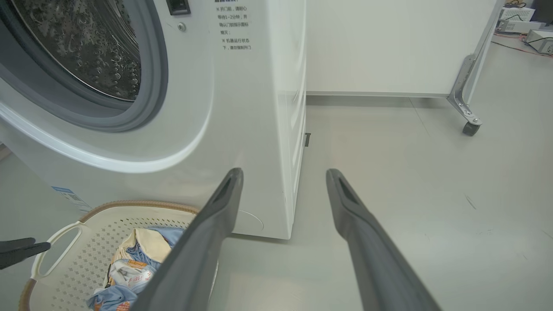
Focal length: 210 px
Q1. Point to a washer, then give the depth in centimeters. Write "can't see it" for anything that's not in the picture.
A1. (242, 130), 26.8 cm

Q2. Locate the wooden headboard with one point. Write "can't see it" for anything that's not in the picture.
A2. can't see it

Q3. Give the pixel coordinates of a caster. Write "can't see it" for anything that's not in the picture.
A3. (468, 128)

